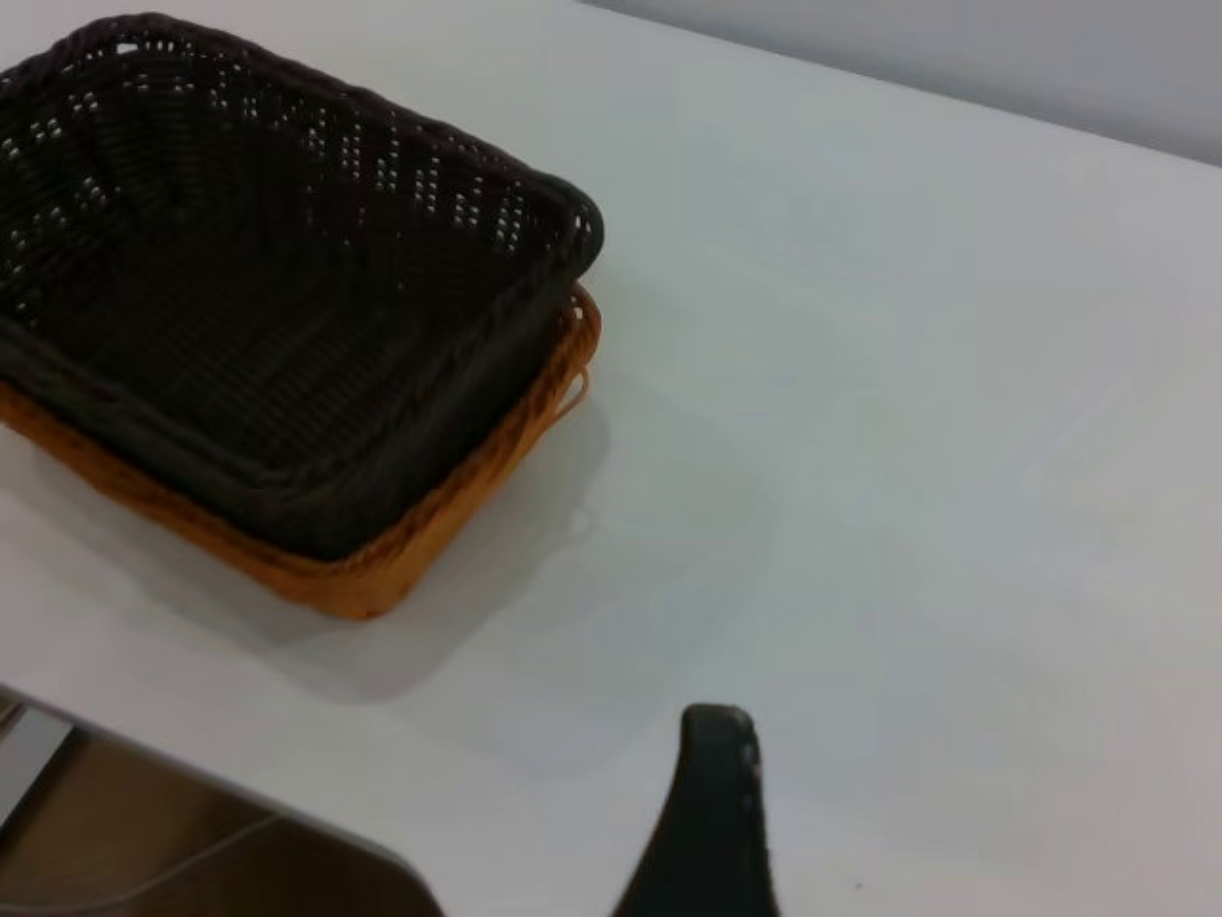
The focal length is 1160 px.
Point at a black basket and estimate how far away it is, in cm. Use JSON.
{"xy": [268, 308], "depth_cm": 60.4}
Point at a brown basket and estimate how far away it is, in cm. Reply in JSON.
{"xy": [365, 572], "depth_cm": 45.2}
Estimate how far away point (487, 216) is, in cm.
52.6
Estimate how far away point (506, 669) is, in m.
0.518
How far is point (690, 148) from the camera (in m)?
0.720
